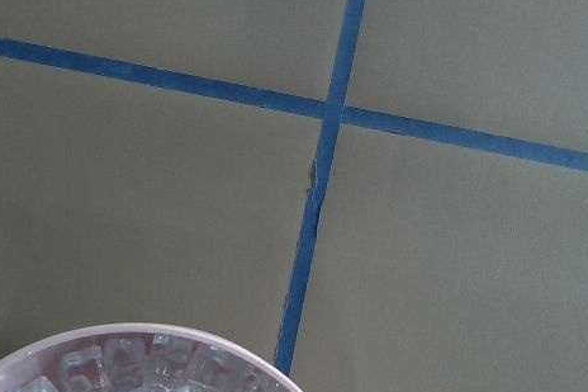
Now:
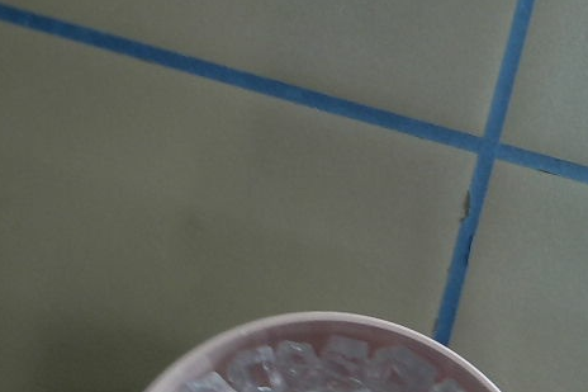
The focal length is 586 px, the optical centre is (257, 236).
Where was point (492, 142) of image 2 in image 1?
[337, 106]
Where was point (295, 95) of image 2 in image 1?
[124, 70]
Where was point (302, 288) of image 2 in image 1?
[148, 275]
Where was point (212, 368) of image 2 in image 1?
[40, 372]
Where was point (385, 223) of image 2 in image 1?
[229, 201]
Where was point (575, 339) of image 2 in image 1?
[430, 304]
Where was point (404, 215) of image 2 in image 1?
[248, 190]
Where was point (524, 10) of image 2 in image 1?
out of view
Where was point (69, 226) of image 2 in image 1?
out of view
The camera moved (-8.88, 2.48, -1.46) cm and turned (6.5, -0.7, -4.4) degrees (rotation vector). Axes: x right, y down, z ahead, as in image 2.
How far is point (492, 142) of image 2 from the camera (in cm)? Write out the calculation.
Same point in image 1: (337, 106)
Lens distortion: small
Without the rotation = (337, 106) rotated by (-6.5, 0.7, 4.4) degrees = (350, 181)
Shift in x = 350 - 492 = -142 px
Pixels from centre = 350 - 257 = 93 px
Depth = (focal length * move right - pixels from centre * move ahead) / shift = (586 * (-8.88) - 93 * (-1.46)) / (-142) = (-5203.68 - (-135.78)) / (-142) = -5067.9 / (-142) = 35.7 cm
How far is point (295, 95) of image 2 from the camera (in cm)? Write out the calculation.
Same point in image 1: (124, 70)
Lens distortion: small
Without the rotation = (124, 70) rotated by (-6.5, 0.7, 4.4) degrees = (145, 131)
Shift in x = 145 - 295 = -150 px
Pixels from centre = 145 - 257 = -112 px
Depth = (focal length * move right - pixels from centre * move ahead) / shift = (586 * (-8.88) - (-112) * (-1.46)) / (-150) = (-5203.68 - 163.52) / (-150) = -5367.2 / (-150) = 35.8 cm
